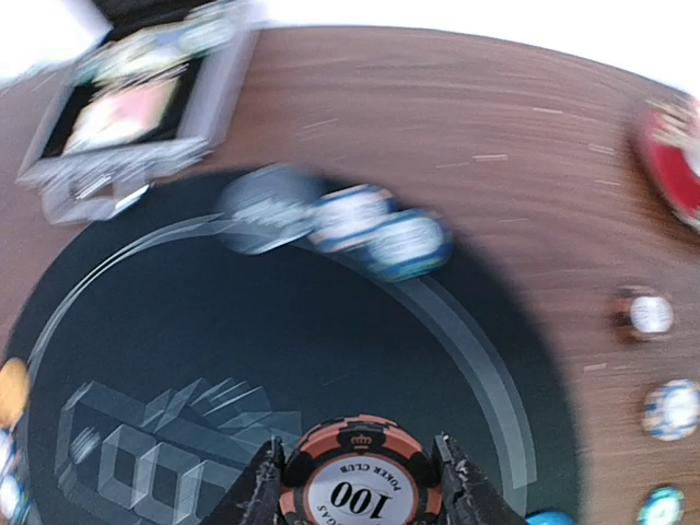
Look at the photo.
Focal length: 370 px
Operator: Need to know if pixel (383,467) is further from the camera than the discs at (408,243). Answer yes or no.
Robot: No.
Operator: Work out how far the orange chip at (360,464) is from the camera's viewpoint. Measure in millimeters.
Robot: 73 mm.
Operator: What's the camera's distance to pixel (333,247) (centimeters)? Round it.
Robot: 24 cm.
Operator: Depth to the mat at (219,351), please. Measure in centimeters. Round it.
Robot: 23 cm.
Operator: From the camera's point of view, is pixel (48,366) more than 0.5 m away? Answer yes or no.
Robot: No.
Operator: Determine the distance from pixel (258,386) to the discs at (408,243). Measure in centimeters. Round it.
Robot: 13 cm.
